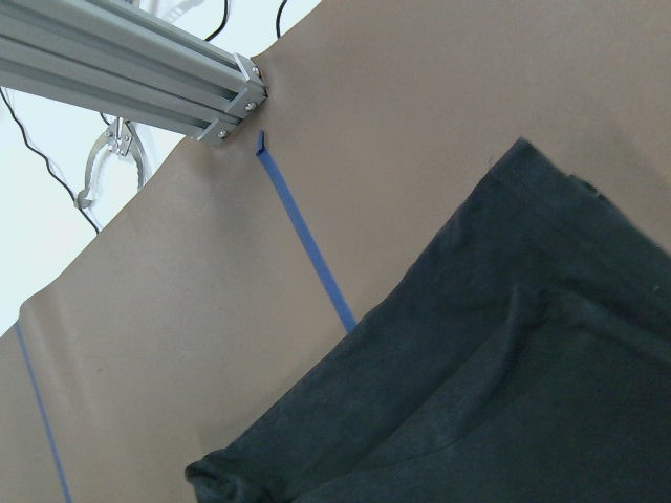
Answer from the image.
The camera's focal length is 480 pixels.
The depth gap between the point at (591, 188) and the farther point at (72, 405) is 24.0 centimetres.
The estimated depth of the point at (240, 134) from the camera is 37.8 centimetres.
Going straight from the point at (547, 305) to the point at (240, 134) covers 25.3 centimetres.
Measured point to point, the point at (72, 405) and the point at (222, 151) are 31.4 centimetres apart.
Relative to the camera, the point at (185, 183) sits at a depth of 41.1 centimetres.
Relative to the camera, the point at (222, 151) sits at a depth of 38.9 centimetres.
distance from the point at (185, 183) to the point at (284, 187) is roughly 10.5 centimetres
The camera is separated from the point at (547, 305) by 25.5 centimetres.
